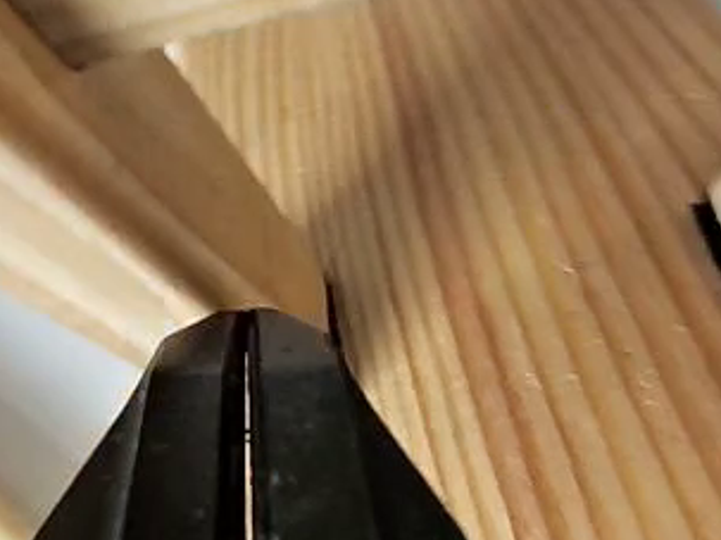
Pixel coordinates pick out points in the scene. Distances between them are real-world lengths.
The straight-line distance between the point at (39,403) and the point at (519,210) is 12.0 centimeters.
The camera depth at the point at (251,77) is 19.8 centimeters.
Relative to the camera, the point at (548,393) sits at a depth of 12.9 centimeters.
The depth of the point at (519,210) is 15.3 centimeters.
The point at (500,519) lies at roughly 11.7 centimeters from the camera.
Relative to the camera, the point at (39,403) sits at a depth of 16.8 centimeters.
The point at (58,29) is at a depth of 7.0 centimeters.
The point at (58,29) lies at a distance from the point at (500,519) of about 9.4 centimeters.
